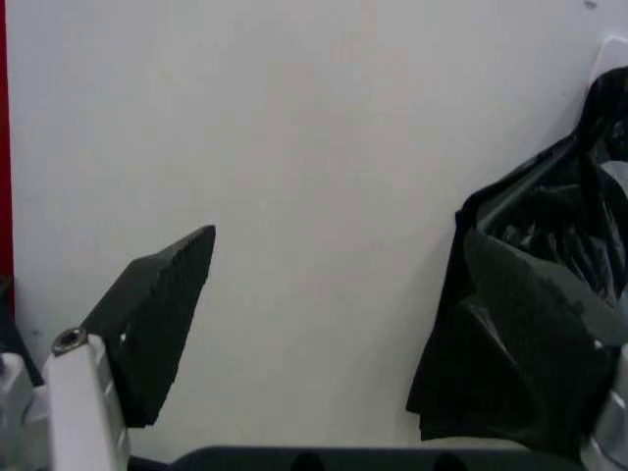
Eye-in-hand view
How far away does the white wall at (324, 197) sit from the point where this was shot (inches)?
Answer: 17 in.
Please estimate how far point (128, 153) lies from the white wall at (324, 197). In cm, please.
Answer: 27 cm.
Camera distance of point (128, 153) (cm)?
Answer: 43 cm.
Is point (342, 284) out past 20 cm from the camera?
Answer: Yes.
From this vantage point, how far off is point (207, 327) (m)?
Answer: 0.47 m.
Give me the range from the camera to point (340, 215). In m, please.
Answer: 0.44 m.
